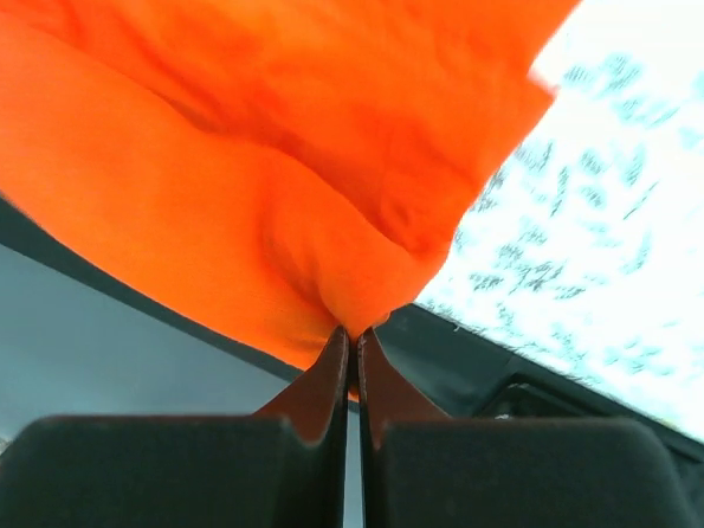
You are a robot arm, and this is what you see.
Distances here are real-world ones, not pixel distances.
est. distance the spot at (161, 65) to the spot at (353, 79): 0.09 m
sensor-to-spot at (664, 172) distance: 0.19 m
closest to lens, the spot at (161, 65) or the spot at (112, 304): the spot at (161, 65)
